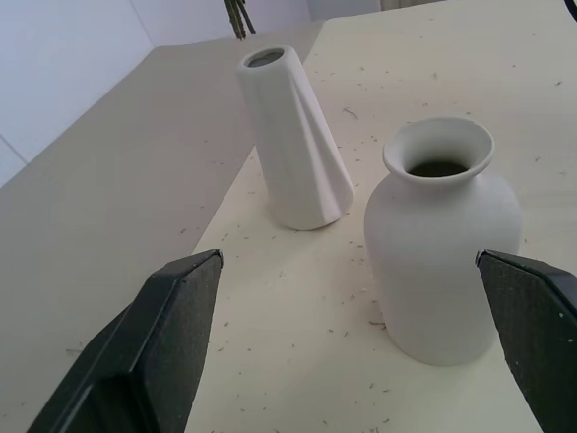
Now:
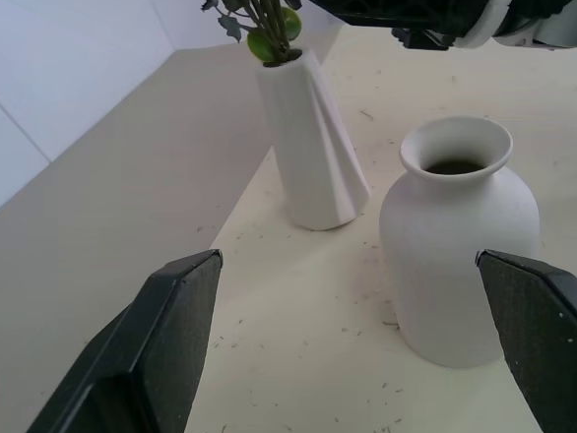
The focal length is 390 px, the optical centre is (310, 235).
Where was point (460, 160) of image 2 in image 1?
[443, 161]
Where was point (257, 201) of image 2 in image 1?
[241, 201]
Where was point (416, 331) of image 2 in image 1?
[402, 331]
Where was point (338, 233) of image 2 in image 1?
[323, 233]
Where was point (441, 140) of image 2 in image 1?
[424, 141]
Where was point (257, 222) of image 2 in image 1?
[242, 223]
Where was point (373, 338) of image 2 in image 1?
[360, 338]
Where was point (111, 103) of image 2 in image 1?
[90, 102]
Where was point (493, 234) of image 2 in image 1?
[477, 235]
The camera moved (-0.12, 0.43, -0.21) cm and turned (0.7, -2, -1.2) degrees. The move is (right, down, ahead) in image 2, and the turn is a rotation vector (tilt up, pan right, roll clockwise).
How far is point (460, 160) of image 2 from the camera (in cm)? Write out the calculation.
In image 1: (443, 161)
Lens distortion: small
Without the rotation = (443, 161) rotated by (-0.7, 2, 1.2) degrees = (460, 168)
Shift in y = 168 − 160 = 8 px, too small to triangulate
Depth by eye ≈ 18.6 cm
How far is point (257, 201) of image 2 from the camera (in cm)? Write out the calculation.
In image 1: (241, 201)
Lens distortion: small
Without the rotation = (241, 201) rotated by (-0.7, 2, 1.2) degrees = (256, 205)
Shift in y = 205 − 201 = 4 px, too small to triangulate
Depth by eye ≈ 40.3 cm
